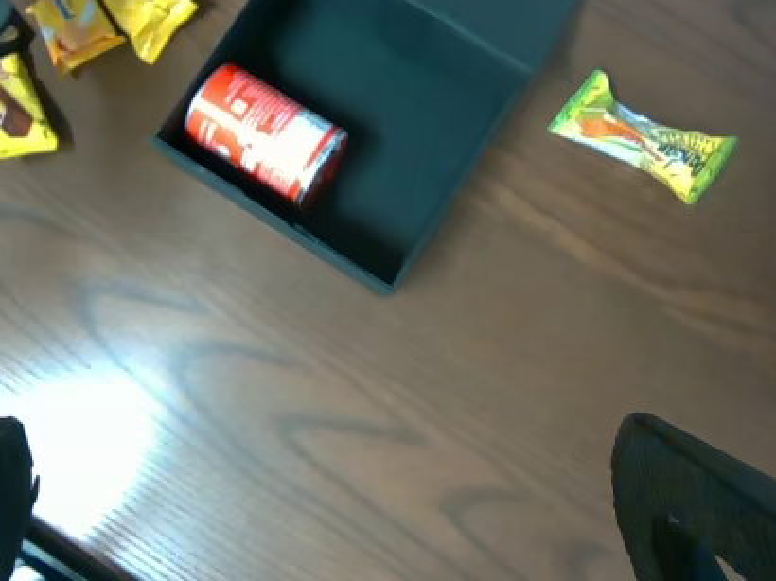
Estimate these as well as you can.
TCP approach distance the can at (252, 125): 350 millimeters.
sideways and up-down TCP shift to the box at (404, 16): 64 millimeters to the right and 33 millimeters up.
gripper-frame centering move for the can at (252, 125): 44 millimeters to the left and 36 millimeters down.
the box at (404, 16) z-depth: 446 millimeters.
